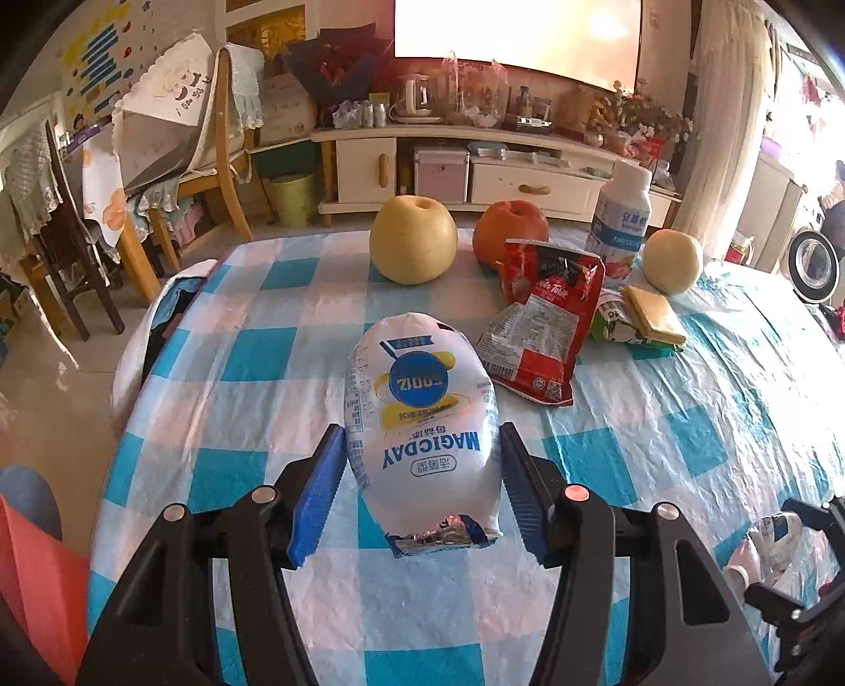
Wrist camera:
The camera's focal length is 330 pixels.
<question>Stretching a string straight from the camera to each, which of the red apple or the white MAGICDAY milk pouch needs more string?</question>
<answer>the red apple</answer>
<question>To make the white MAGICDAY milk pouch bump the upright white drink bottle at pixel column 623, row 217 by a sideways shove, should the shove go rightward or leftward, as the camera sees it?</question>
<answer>rightward</answer>
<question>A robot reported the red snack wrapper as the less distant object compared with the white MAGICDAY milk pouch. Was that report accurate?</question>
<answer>no</answer>
